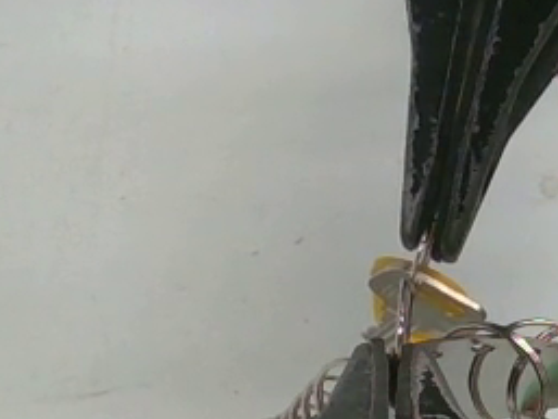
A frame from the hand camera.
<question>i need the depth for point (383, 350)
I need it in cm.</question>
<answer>~13.7 cm</answer>
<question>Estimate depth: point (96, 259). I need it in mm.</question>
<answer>~401 mm</answer>
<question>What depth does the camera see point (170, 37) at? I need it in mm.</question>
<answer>~465 mm</answer>
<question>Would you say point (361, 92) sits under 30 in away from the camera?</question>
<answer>yes</answer>
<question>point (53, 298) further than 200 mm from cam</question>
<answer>yes</answer>
